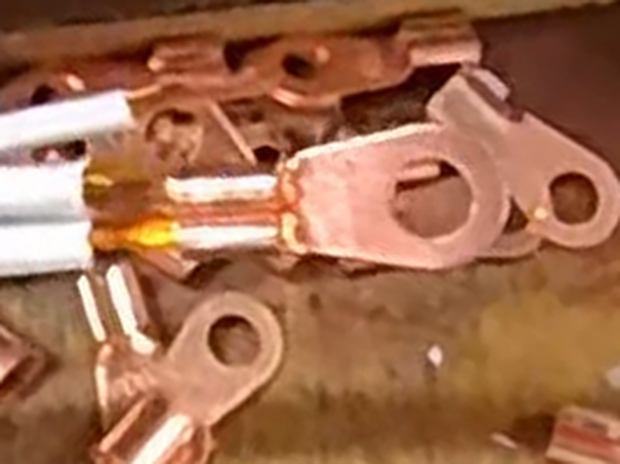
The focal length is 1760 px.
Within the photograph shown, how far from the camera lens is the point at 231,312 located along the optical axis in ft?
1.078

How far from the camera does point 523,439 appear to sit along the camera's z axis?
1.065ft

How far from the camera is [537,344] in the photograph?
13.03 inches

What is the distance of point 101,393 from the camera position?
0.327 meters

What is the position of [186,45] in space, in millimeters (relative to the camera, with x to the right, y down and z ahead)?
(-24, -37, 348)

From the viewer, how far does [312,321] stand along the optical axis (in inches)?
13.07

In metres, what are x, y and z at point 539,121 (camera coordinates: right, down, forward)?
(0.044, -0.021, 0.341)

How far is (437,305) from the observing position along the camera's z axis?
33.3cm

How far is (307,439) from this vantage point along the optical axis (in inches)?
12.80

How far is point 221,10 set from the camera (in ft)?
1.117

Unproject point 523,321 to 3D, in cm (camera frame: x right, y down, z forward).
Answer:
(4.0, 1.7, 33.3)

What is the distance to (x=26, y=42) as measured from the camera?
1.124 ft

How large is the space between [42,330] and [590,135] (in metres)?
0.112
